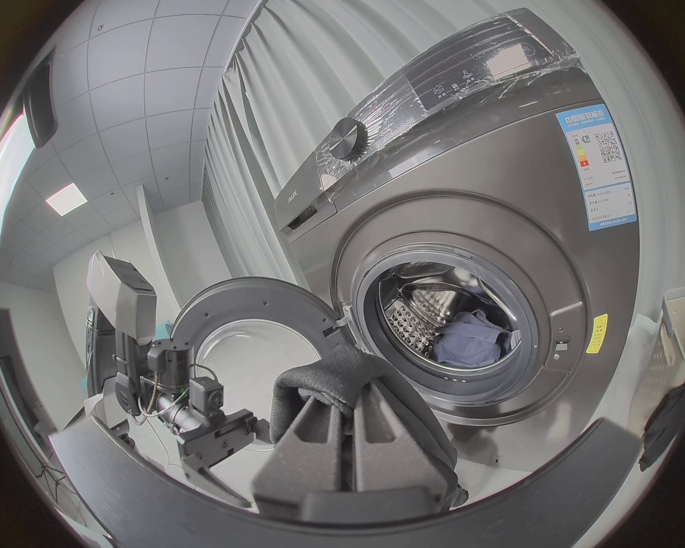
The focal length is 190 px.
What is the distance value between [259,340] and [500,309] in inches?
24.45

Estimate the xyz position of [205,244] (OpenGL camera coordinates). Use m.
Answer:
(-3.024, 0.625, -3.462)

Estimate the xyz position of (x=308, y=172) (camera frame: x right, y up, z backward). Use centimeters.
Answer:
(-6.4, 18.4, -31.1)

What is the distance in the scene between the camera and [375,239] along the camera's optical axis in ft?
0.946

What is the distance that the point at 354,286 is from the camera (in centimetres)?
36.4

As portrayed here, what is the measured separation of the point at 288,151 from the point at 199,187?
11.279 feet

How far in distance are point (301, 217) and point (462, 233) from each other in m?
0.308

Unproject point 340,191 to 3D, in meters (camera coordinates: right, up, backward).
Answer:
(-0.004, 0.128, -0.276)

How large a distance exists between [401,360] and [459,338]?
0.177m

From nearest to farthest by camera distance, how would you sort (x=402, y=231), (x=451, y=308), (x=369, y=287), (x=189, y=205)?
(x=402, y=231) < (x=369, y=287) < (x=451, y=308) < (x=189, y=205)

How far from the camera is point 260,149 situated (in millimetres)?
1204

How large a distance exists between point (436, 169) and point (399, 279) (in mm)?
506

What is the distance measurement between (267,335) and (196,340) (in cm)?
16.1

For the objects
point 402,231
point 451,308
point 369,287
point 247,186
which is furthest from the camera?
point 247,186

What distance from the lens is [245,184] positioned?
1428 millimetres

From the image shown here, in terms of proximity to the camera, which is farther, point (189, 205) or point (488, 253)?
point (189, 205)

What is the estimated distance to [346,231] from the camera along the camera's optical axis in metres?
0.308

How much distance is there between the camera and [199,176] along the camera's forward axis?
9.061 ft

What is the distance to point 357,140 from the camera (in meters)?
0.203

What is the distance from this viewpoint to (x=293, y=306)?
0.371 meters

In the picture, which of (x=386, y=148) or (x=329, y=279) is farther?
(x=329, y=279)

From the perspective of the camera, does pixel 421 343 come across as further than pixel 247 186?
No

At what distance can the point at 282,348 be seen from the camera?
365 mm
